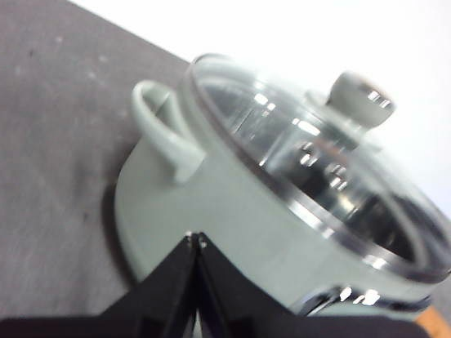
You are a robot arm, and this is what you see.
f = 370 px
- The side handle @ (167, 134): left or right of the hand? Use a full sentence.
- To center on the side handle @ (167, 134), the arm must translate left.
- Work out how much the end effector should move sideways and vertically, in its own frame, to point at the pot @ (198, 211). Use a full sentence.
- To center the pot @ (198, 211) on the tool axis, the gripper moves 0.002m to the right and 0.030m down.
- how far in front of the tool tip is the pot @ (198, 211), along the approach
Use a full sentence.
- Only counting the approach direction, the pot @ (198, 211) is forward of the fingertip plane by 0.087m.
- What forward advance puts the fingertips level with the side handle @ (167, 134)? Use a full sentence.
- The approach depth from the fingertips to the side handle @ (167, 134) is about 0.088m.
